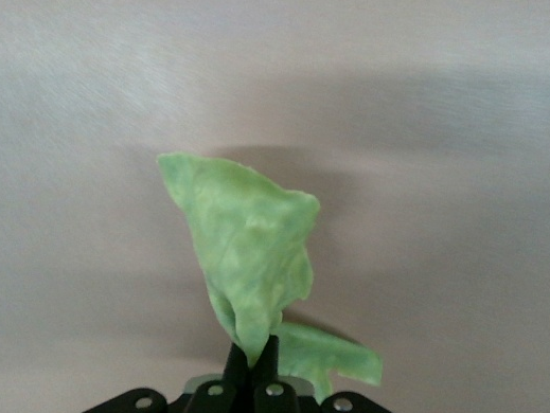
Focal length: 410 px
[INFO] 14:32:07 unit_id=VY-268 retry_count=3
Can you tell me whether the point at <513, 53> or the leaf at <248, 257> is closer to the camera? Answer: the leaf at <248, 257>
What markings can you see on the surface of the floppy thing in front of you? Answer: It has mottled patches of lighter and darker green.
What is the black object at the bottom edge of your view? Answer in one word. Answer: Gripper
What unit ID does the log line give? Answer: The unit ID is VY-268.
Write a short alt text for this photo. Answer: A thin, floppy green piece of material is pinched in black jaws above a plain greyish surface.
